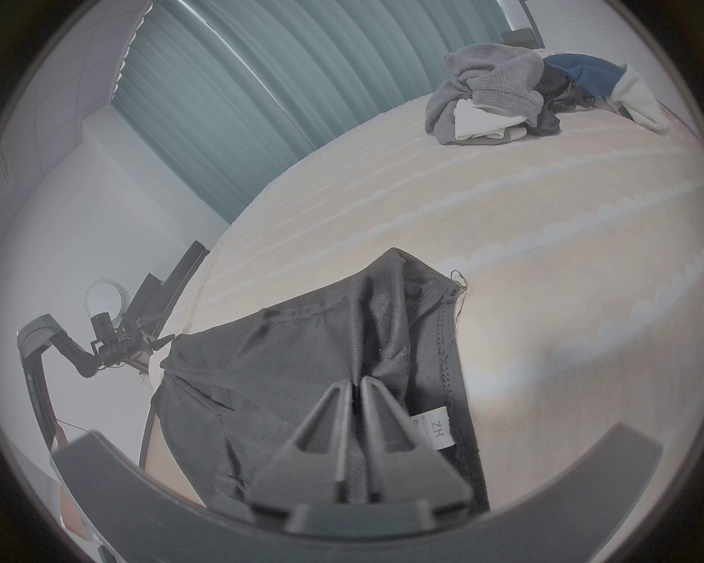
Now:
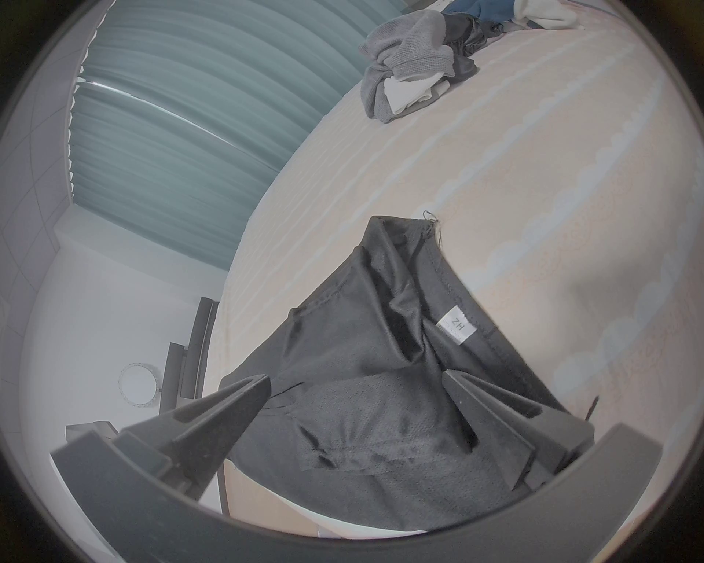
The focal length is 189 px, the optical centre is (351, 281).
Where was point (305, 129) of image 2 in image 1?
[357, 119]
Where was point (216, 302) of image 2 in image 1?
[206, 252]
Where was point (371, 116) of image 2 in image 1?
[429, 130]
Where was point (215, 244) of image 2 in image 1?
[228, 195]
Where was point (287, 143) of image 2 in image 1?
[334, 125]
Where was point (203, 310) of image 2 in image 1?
[191, 254]
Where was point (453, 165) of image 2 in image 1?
[505, 226]
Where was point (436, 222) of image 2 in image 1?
[462, 289]
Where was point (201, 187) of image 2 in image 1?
[235, 135]
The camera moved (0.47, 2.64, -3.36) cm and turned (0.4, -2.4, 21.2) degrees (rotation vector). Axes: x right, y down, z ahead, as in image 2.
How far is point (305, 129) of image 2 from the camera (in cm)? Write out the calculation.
Same point in image 1: (357, 119)
Lens distortion: too large to triangulate
Depth: about 112.4 cm
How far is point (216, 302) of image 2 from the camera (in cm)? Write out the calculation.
Same point in image 1: (206, 252)
Lens distortion: too large to triangulate
Depth: about 204.0 cm
